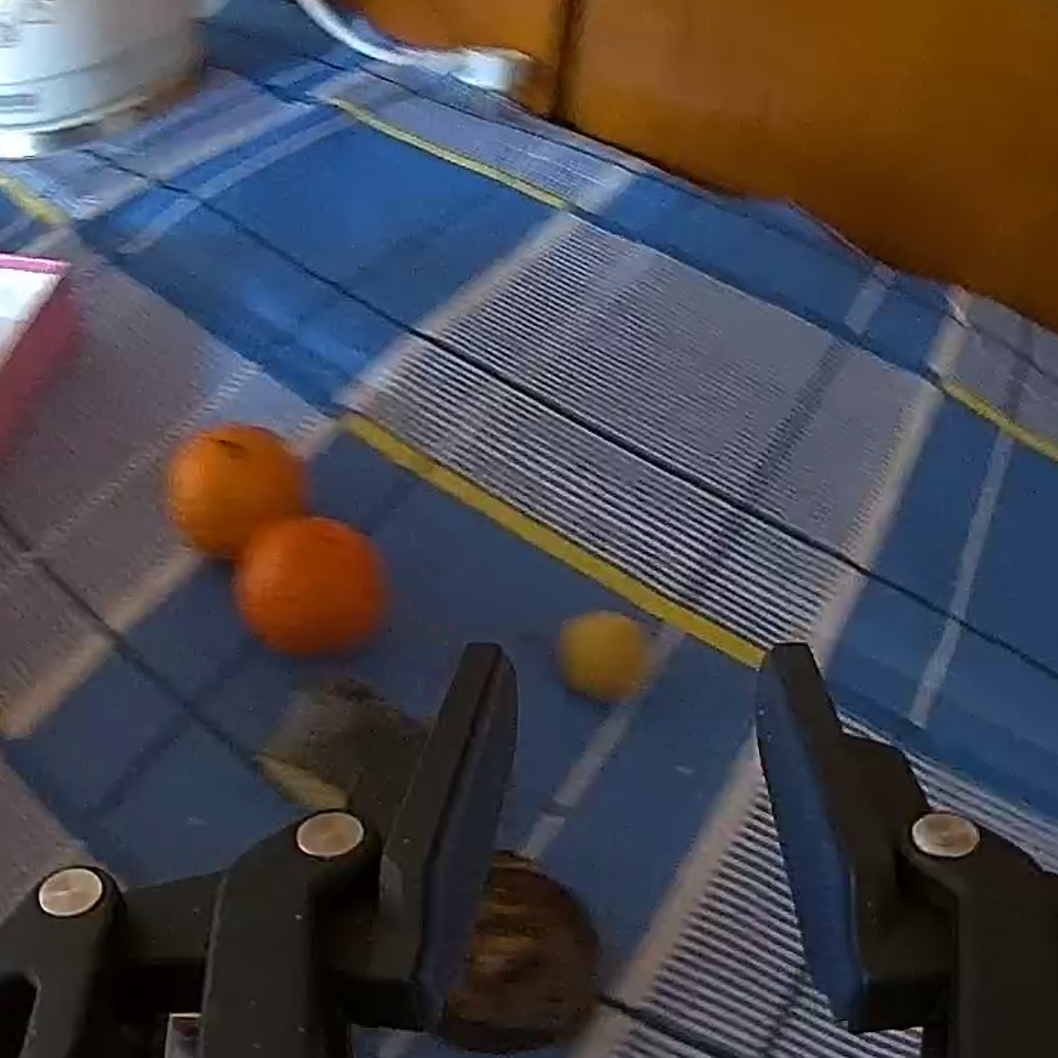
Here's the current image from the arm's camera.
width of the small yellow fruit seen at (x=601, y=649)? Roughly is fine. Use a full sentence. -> Width-wise, the small yellow fruit seen at (x=601, y=649) comes in at 25 millimeters.
